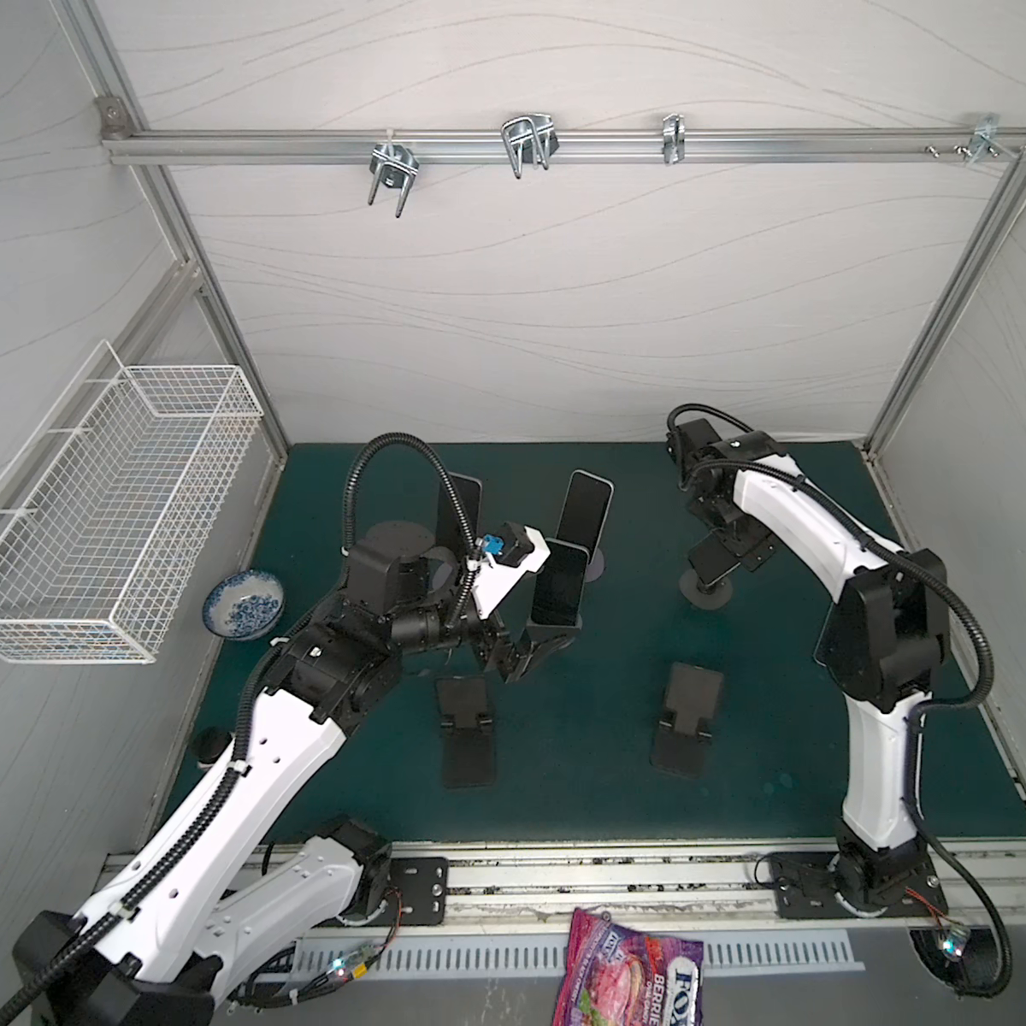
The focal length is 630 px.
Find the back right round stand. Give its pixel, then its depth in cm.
(713, 596), 103.1 cm
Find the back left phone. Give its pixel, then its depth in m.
(458, 510), 0.551 m
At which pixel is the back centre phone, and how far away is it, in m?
(588, 499), 0.972 m
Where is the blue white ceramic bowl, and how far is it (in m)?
(256, 598), 0.998 m
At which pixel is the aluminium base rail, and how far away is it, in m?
(699, 886), 0.769 m
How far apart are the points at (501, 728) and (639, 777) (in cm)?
20.3
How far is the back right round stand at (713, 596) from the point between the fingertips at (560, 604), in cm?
44.5
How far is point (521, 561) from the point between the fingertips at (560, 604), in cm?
11.9
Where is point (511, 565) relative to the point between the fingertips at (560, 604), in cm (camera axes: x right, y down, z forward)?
-4.5, -5.2, -9.8
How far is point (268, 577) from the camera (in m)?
0.983
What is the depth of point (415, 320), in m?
1.048
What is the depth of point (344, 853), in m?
0.638
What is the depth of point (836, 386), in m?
1.189
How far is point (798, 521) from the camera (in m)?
0.615
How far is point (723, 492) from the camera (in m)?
0.698
